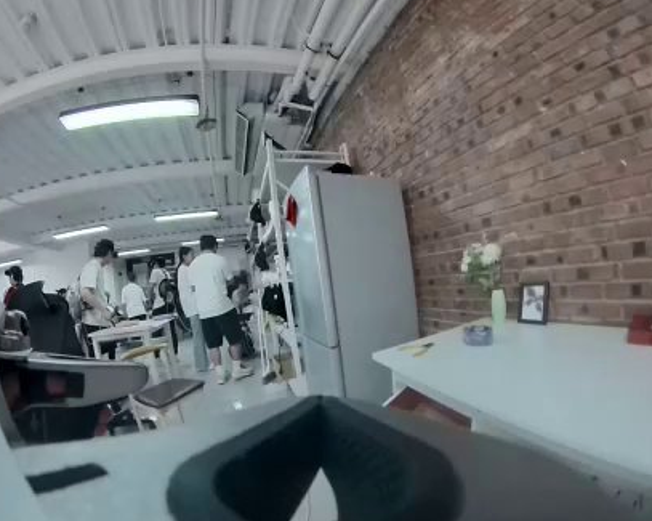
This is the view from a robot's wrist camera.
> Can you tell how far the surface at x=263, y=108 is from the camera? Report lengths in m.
Roughly 2.119 metres
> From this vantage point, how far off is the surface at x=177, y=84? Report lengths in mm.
Roughly 1690 millimetres
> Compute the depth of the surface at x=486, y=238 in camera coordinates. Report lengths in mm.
Roughly 902 millimetres
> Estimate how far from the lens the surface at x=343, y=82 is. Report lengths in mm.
Roughly 1779 millimetres
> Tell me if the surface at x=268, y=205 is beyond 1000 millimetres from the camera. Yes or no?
Yes
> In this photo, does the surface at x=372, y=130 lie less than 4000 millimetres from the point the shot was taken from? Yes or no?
Yes
